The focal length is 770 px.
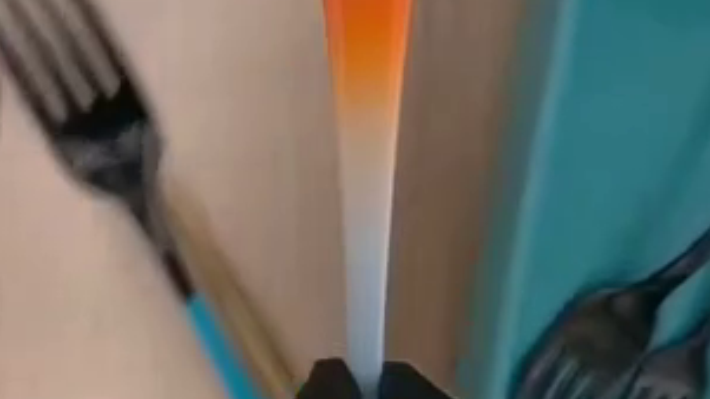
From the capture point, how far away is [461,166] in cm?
20.2

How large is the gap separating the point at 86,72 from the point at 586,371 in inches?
5.83

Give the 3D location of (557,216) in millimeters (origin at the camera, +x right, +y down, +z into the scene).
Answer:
(53, 5, 205)

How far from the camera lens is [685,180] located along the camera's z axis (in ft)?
0.697

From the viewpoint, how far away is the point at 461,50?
7.94 inches

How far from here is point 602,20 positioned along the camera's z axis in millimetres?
207

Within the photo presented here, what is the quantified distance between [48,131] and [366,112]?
4.43 inches

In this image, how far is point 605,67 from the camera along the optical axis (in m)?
0.208

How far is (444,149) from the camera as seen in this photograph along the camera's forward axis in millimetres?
201

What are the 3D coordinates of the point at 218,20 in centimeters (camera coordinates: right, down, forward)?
(-3.3, -4.3, 18.8)

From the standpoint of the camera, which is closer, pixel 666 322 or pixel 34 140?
pixel 34 140

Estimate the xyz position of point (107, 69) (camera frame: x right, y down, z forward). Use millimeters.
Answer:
(-59, -31, 181)

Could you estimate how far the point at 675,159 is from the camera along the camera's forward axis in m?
0.212

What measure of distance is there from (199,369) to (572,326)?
9.8 centimetres

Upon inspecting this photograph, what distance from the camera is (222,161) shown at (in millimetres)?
189

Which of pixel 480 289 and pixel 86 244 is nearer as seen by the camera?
pixel 86 244

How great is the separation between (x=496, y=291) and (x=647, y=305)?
0.134ft

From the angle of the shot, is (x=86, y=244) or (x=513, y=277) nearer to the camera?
(x=86, y=244)

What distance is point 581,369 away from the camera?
0.204m

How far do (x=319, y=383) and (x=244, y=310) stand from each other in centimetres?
9.6
